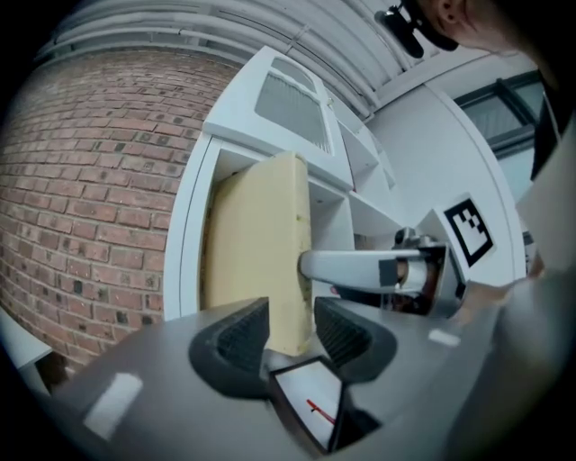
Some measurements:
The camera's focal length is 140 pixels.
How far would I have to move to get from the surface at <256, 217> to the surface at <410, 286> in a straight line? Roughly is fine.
Estimated: 161 mm.

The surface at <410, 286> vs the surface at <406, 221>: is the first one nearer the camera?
Yes

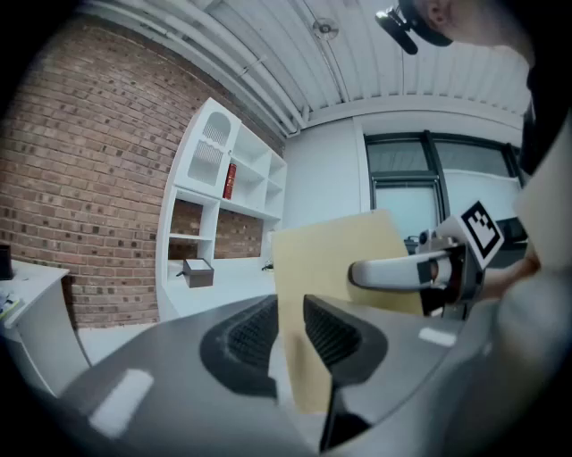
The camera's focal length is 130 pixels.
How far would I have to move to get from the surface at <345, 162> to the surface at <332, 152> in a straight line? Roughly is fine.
Estimated: 242 mm.

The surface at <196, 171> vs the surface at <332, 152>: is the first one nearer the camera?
Yes

